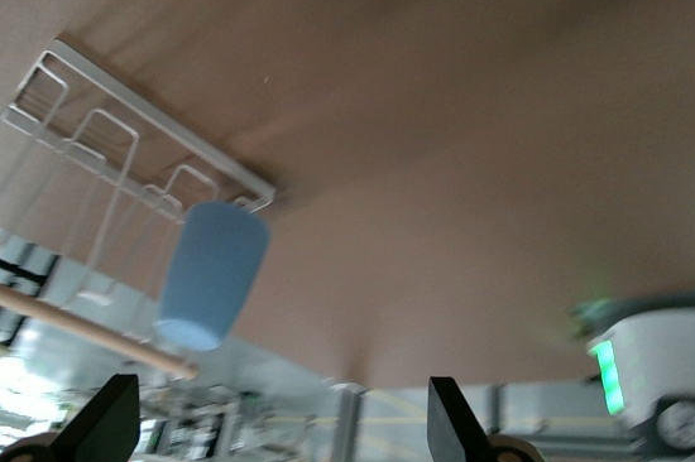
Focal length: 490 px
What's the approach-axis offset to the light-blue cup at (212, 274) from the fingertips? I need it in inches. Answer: Close to 8.6 in.
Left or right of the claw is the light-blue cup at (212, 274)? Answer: Going by the photo, left.
